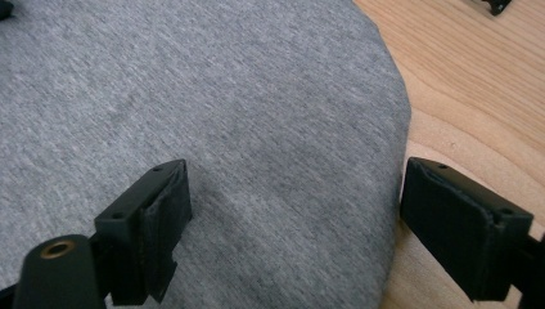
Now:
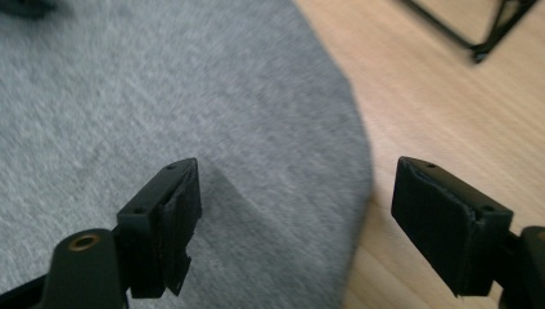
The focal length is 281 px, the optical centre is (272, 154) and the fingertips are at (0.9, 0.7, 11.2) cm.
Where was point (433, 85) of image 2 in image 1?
[458, 34]
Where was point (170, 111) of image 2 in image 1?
[204, 59]
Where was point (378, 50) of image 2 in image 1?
[402, 7]
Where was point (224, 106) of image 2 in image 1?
[258, 52]
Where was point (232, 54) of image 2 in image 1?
[262, 8]
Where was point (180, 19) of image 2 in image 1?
out of view
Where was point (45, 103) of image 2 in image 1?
[79, 57]
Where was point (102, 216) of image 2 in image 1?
[137, 156]
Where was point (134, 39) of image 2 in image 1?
out of view
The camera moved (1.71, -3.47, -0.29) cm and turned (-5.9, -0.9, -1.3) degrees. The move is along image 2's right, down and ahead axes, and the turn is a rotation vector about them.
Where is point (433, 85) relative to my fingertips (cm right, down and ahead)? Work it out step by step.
Match in image 1: (458, 34)
Lens distortion: small
Corrected for the turn = (458, 34) rotated by (5.9, 0.9, 1.3) degrees = (477, 1)
Parallax in y = 1 - 85 = -84 px
Pixels from centre = 1 - 154 = -153 px
Depth = (focal length × move down - pixels from centre × move ahead) / parallax = (281 × (-3.47) - (-153) × (-0.29)) / (-84) = (-975.07 - 44.37) / (-84) = -1019.44 / (-84) = 12.1 cm
Right of the camera = (x - centre x) × depth / focal length = (433 - 272) × 12.1 / 281 = 6.9 cm
Down from the camera = (y - centre y) × depth / focal length = (85 - 154) × 12.1 / 281 = -3.0 cm
From the fingertips = (right, down, depth) - fingertips = (6.9, -3.0, 12.1) - (0.9, 0.7, 11.2) = (6.0, -3.7, 0.9) cm
Is that point where the fingertips would close? no
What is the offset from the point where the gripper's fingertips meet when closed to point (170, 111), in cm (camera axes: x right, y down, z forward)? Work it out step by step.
Match in image 1: (204, 59)
Lens distortion: small
Corrected for the turn = (204, 59) rotated by (5.9, 0.9, 1.3) degrees = (209, 24)
Parallax in y = 24 - 111 = -87 px
Pixels from centre = 24 - 154 = -130 px
Depth = (focal length × move down - pixels from centre × move ahead) / parallax = (281 × (-3.47) - (-130) × (-0.29)) / (-87) = (-975.07 - 37.7) / (-87) = -1012.77 / (-87) = 11.6 cm
Right of the camera = (x - centre x) × depth / focal length = (170 - 272) × 11.6 / 281 = -4.2 cm
Down from the camera = (y - centre y) × depth / focal length = (111 - 154) × 11.6 / 281 = -1.8 cm
From the fingertips = (right, down, depth) - fingertips = (-4.2, -1.8, 11.6) - (0.9, 0.7, 11.2) = (-5.1, -2.5, 0.4) cm
Is that point where the fingertips would close? no
